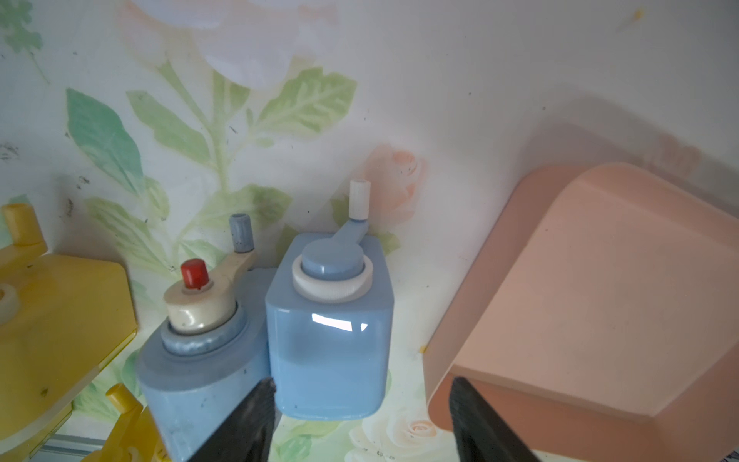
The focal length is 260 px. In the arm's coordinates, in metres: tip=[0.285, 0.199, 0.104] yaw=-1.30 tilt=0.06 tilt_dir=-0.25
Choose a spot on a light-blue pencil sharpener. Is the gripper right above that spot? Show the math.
Light-blue pencil sharpener: pixel (329, 294)
Where the gripper would land: (363, 356)
Gap right in the image ≈ -0.013 m
Gap up in the image ≈ 0.024 m
Image right, in the arm's axes = (cos(yaw), sin(yaw)) = (cos(-1.30), sin(-1.30)) = (0.267, -0.964)
Image up, in the arm's axes = (-sin(yaw), cos(yaw)) = (0.964, 0.267)
Move = gap right * image right + gap up * image up = -0.013 * (0.267, -0.964) + 0.024 * (0.964, 0.267) = (0.020, 0.019) m
Goal = tip + move = (0.285, 0.199) + (0.020, 0.019) = (0.305, 0.218) m
Length of the move = sqrt(0.020^2 + 0.019^2) = 0.028 m
Lined up (within 0.02 m)? 0.028 >= 0.02, so no
